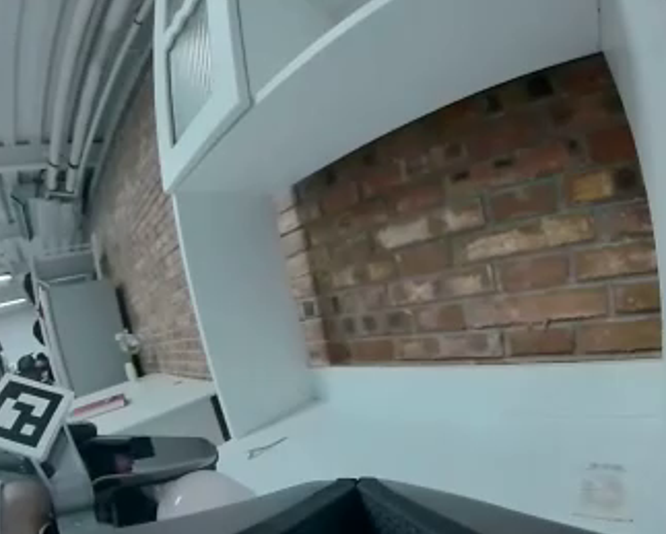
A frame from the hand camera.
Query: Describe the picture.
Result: A tilted view shows a white cabinet with an open shelf space against a brick wall, with a black-and-white square marker at the left and dark gripper parts along the bottom.
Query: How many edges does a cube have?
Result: Twelve
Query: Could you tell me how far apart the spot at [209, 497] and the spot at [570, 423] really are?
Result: 0.449 m
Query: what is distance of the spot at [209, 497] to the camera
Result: 0.184 m
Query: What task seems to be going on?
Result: Unclear; possibly reaching toward a white cabinet's counter
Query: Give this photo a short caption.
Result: White cabinet against a brick wall
